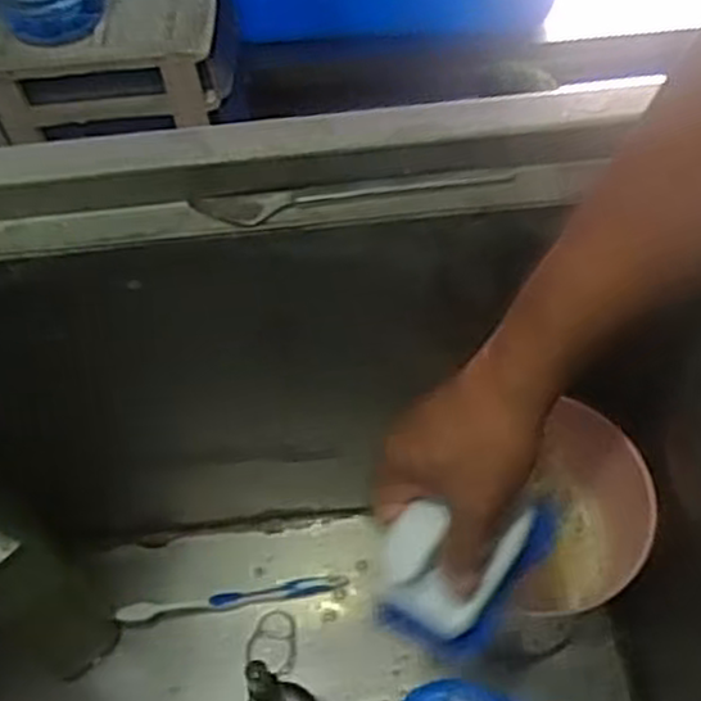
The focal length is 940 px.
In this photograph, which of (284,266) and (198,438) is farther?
(198,438)

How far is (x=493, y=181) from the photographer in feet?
1.605

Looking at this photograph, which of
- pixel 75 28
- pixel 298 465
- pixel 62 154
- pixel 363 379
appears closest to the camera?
pixel 62 154

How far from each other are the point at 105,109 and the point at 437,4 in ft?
1.120

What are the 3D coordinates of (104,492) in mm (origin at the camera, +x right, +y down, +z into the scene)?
(-212, 121, 833)

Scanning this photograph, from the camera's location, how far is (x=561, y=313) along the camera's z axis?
0.419m

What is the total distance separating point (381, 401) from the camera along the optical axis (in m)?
0.812

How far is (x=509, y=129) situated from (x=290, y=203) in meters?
0.120

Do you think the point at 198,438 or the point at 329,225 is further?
the point at 198,438

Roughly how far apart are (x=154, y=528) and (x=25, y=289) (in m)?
0.369

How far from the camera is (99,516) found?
83.0 centimetres

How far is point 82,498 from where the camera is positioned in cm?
82.5

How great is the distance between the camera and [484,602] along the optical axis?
493mm

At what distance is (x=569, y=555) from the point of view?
0.704 metres

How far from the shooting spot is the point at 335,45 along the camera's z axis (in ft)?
2.939

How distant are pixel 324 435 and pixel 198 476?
0.117m

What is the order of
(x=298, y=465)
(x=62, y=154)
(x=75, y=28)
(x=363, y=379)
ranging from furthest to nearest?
(x=298, y=465) → (x=363, y=379) → (x=75, y=28) → (x=62, y=154)

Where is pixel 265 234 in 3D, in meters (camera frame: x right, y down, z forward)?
(-0.045, -0.062, 0.491)

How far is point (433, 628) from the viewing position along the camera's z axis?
1.628 ft

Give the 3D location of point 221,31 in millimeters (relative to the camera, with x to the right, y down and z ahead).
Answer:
(-98, -243, 698)

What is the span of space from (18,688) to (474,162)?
0.568m

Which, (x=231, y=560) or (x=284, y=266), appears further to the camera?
(x=231, y=560)

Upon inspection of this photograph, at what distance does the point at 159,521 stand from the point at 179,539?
0.026 m
